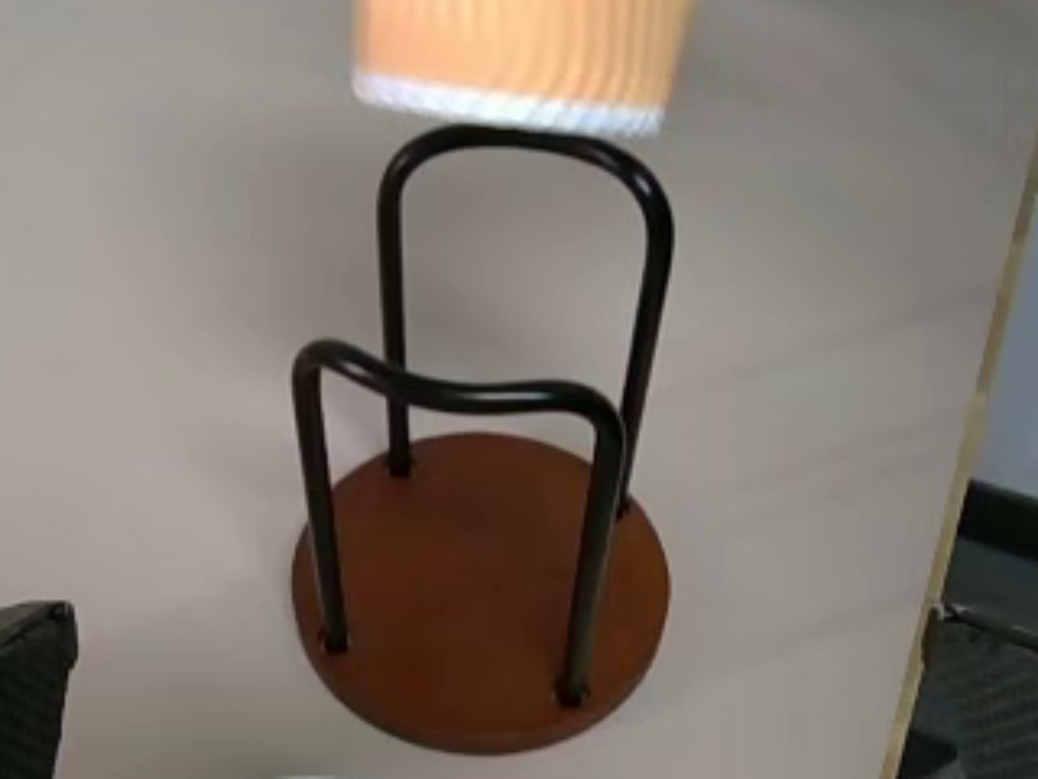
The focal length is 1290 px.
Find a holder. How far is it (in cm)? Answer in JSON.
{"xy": [465, 527], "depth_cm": 36.8}
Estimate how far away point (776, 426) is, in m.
0.39
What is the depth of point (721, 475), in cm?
38.2
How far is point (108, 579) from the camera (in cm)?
37.1
